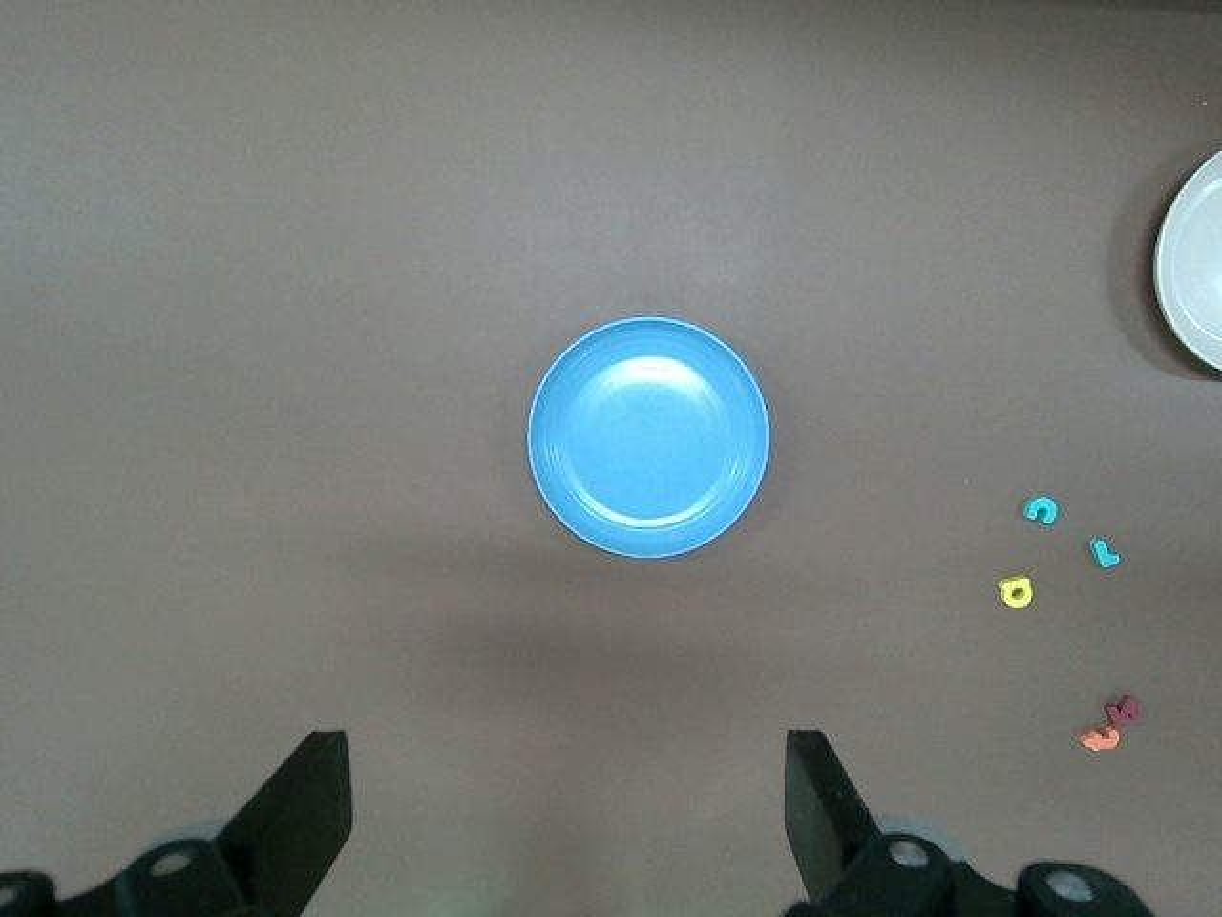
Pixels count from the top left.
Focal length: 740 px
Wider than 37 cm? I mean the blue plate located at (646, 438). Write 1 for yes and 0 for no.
0

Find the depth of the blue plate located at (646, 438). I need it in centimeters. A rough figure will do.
62 cm

